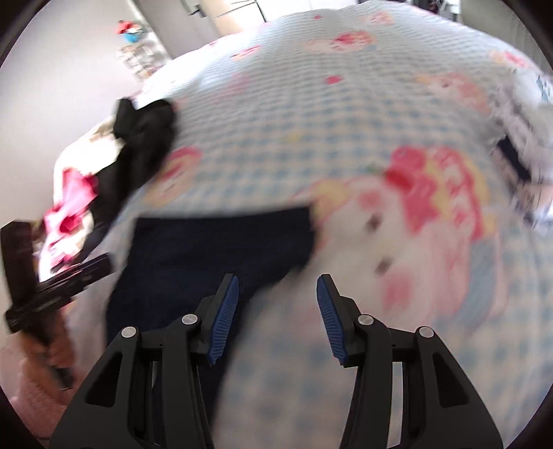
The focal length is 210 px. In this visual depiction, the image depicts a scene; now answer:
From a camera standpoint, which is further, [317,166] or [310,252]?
[317,166]

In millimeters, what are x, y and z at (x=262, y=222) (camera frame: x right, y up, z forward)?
(-12, 3, 209)

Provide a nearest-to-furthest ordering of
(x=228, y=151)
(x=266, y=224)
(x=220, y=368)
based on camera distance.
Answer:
1. (x=220, y=368)
2. (x=266, y=224)
3. (x=228, y=151)

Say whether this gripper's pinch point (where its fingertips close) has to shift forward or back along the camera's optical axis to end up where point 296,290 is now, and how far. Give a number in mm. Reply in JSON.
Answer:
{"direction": "forward", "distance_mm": 38}

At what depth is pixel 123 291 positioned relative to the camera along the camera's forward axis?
0.696ft

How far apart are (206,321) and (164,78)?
4.275ft

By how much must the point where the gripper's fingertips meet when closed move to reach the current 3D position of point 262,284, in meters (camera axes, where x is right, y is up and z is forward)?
(-0.011, -0.014, 0.047)

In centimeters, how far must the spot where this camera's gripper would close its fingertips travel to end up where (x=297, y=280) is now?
4.7

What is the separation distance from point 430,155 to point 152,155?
418 mm

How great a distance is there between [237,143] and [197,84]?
49.5cm

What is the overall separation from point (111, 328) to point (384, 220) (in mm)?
339

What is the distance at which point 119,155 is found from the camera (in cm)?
32.8

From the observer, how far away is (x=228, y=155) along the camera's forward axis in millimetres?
290

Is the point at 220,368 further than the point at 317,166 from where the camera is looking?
No

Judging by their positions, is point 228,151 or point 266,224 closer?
point 266,224

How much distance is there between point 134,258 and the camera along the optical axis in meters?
0.236

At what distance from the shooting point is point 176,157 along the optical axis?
347mm

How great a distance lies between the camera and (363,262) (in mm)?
160

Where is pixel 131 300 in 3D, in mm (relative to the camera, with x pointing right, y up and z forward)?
(-174, -91, 202)

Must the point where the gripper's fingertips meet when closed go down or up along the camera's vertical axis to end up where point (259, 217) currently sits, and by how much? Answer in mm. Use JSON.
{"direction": "up", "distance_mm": 44}

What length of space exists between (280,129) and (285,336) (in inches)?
10.33

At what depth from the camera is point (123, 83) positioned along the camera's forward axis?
1550 millimetres

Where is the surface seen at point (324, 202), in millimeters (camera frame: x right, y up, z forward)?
(47, 22, 200)

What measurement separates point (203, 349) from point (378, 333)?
0.065 metres

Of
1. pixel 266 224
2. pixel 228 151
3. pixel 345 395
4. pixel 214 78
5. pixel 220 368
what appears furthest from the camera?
pixel 214 78

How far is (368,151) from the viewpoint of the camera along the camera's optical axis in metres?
0.214

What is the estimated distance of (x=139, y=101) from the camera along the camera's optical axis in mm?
866
